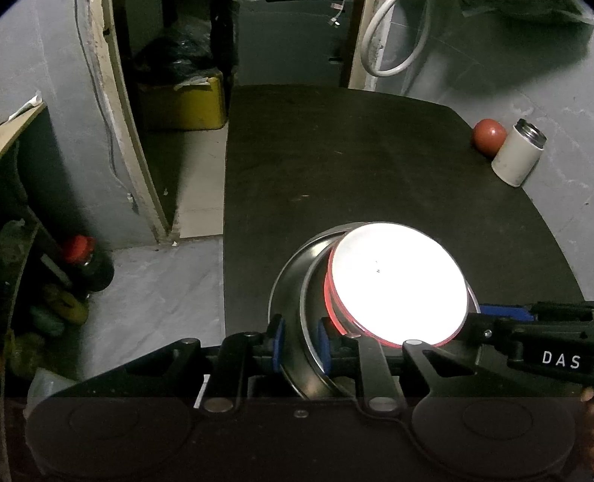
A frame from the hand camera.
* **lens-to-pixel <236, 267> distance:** 9.3 in
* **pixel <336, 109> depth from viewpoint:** 16.7 in
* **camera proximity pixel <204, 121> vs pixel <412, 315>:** pixel <412, 315>
